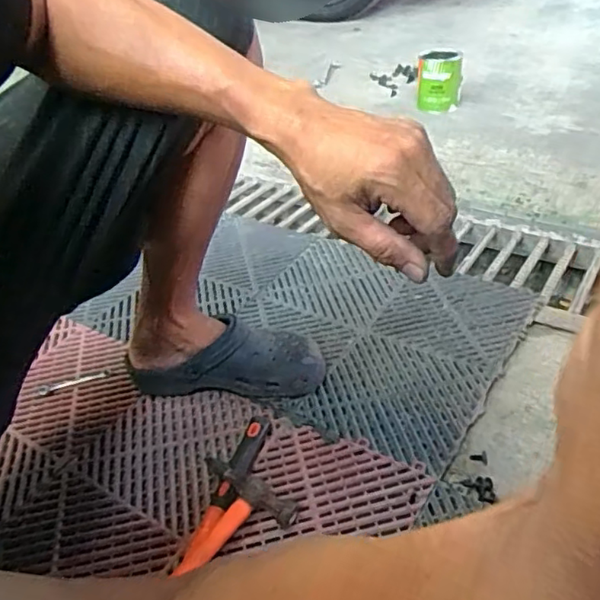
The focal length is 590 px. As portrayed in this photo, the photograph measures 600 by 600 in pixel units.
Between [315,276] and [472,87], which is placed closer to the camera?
[315,276]

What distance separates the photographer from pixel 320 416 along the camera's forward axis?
0.749 metres

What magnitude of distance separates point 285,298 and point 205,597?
732 millimetres

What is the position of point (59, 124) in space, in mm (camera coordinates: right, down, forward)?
(-191, -139, 467)

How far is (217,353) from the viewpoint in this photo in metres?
0.761

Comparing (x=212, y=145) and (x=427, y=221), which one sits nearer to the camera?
(x=427, y=221)

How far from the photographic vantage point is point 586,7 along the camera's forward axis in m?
2.302

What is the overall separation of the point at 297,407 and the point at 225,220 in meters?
0.541

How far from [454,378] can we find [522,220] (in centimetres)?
48.4

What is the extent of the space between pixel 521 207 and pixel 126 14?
94.4 centimetres

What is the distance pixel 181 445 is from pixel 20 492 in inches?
7.63

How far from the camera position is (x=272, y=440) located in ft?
2.378

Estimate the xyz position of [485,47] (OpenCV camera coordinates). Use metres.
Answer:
(0.630, -0.857, 1.999)

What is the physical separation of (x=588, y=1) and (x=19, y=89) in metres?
2.560

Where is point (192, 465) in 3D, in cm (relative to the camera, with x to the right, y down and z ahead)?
(-13.1, 20.2, 71.8)

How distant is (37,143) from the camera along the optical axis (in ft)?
1.519

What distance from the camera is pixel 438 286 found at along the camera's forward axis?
3.090ft

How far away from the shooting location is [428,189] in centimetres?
36.7

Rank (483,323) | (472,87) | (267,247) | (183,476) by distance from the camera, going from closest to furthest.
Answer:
(183,476)
(483,323)
(267,247)
(472,87)

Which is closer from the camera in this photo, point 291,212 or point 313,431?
point 313,431

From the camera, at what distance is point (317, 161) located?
1.274ft

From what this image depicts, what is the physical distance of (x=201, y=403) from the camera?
2.597 ft

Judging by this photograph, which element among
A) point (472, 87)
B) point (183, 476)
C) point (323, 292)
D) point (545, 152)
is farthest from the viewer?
point (472, 87)
